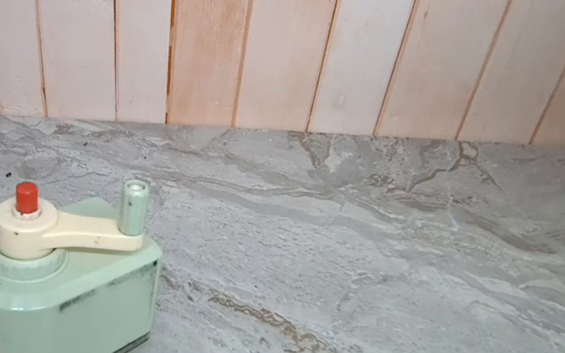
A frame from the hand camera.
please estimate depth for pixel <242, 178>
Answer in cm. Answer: 39.3 cm
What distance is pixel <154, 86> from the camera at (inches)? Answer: 17.3 in
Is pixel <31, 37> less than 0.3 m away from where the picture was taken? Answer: No
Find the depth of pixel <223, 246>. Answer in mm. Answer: 318 mm
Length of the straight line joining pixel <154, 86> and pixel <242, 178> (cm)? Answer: 12.3 cm
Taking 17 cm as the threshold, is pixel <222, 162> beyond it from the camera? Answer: Yes
